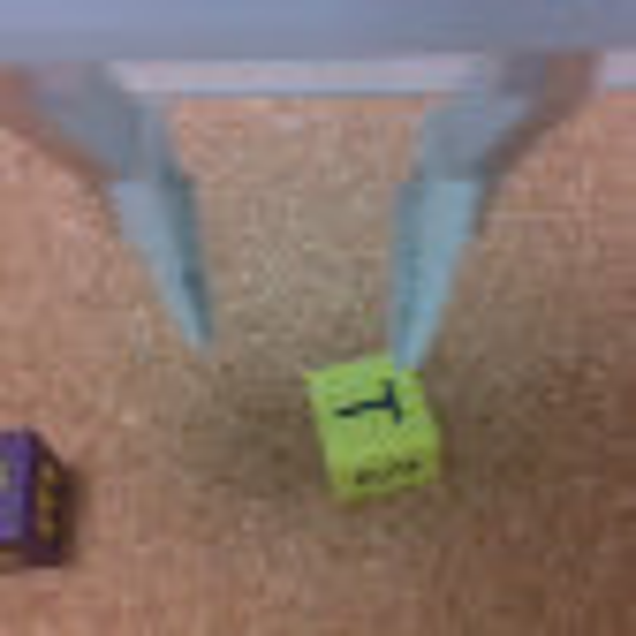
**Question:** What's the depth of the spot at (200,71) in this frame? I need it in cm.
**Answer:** roughly 36.0 centimetres

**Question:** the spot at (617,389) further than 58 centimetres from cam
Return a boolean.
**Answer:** false

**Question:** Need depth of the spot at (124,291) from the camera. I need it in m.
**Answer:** roughly 0.320 metres

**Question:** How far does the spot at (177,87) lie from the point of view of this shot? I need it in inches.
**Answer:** roughly 14.4 inches

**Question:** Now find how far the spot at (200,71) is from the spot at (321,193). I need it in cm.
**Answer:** roughly 8.1 centimetres

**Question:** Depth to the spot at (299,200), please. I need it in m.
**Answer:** roughly 0.341 metres

